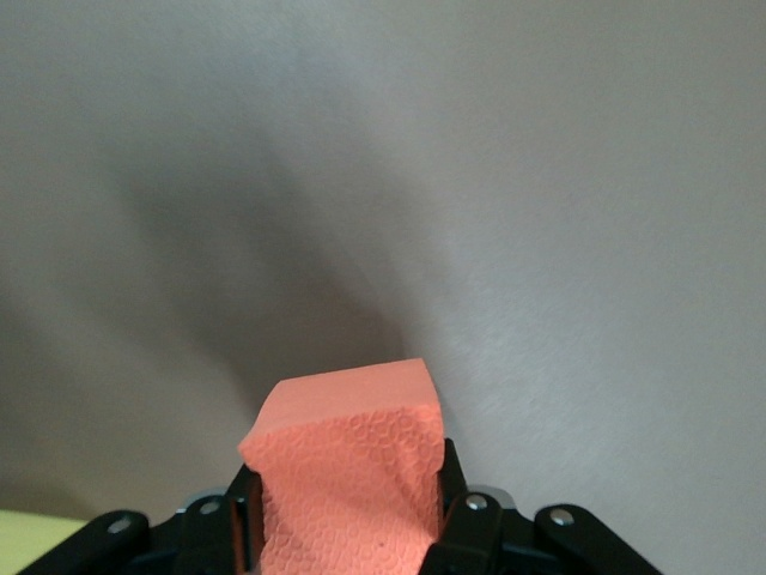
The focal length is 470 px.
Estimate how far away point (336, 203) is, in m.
0.21
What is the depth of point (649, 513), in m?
0.21
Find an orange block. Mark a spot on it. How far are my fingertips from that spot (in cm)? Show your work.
Where the fingertips would meet: at (355, 458), depth ≈ 16.4 cm
Orange block: at (344, 446), depth ≈ 13.2 cm
Ahead = object depth - fingertip depth = 13.2 - 16.4 = -3.2 cm
Right of the fingertips ≈ -0.1 cm
Down from the fingertips ≈ -1.5 cm
Distance = √(ahead² + right² + down²) = √((-3.2)² + (-0.1)² + (-1.5)²) = 3.5 cm
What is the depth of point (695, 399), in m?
0.21
